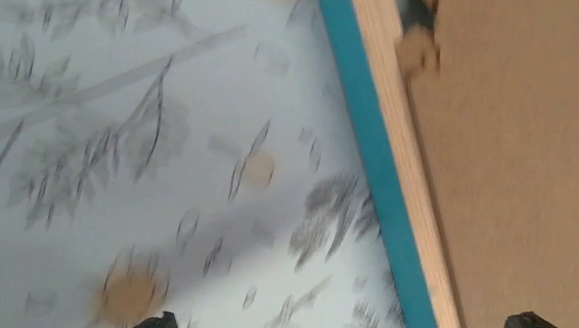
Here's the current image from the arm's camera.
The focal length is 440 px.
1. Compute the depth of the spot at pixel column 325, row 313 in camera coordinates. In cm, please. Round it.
14 cm
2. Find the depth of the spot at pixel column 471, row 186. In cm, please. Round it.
15 cm
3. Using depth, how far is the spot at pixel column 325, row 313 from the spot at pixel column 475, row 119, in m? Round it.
0.09 m
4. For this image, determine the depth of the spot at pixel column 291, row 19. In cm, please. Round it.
14 cm
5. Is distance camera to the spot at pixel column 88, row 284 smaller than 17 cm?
yes
